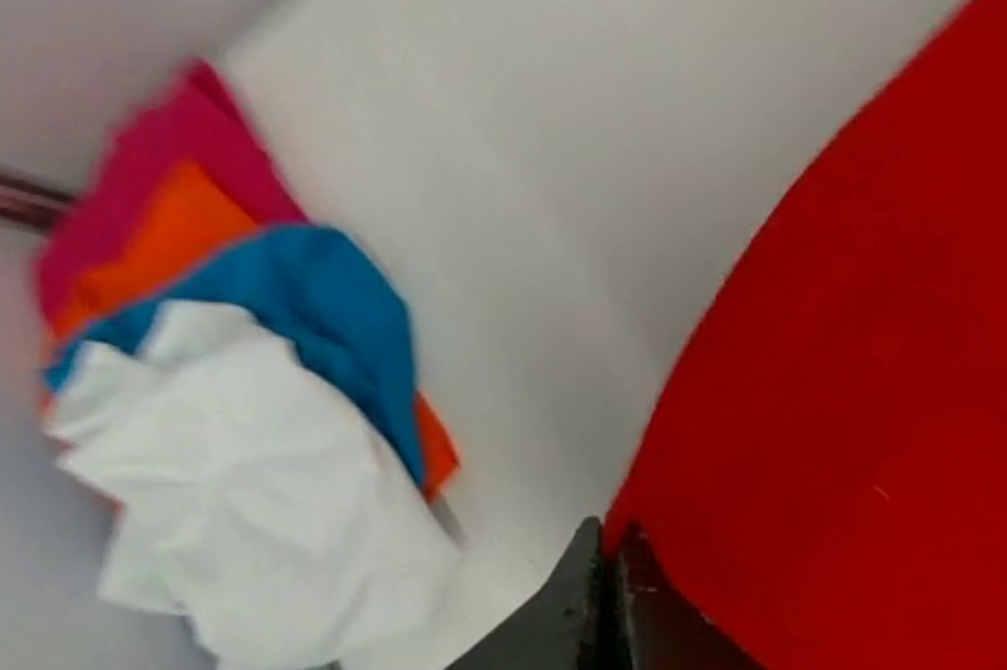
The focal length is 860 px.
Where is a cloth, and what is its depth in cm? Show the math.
Position in the image: (272, 524)
Edges: (135, 348), (334, 661)
Size in the image = √((334 - 135)² + (661 - 348)²) = 371 px
Actual size ≈ 21.2 cm
Distance = focal length × actual size / size in the image = 860 × 21.2 / 371 = 49.1 cm
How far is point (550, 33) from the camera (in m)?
0.503
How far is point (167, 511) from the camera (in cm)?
47.9
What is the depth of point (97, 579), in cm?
49.4
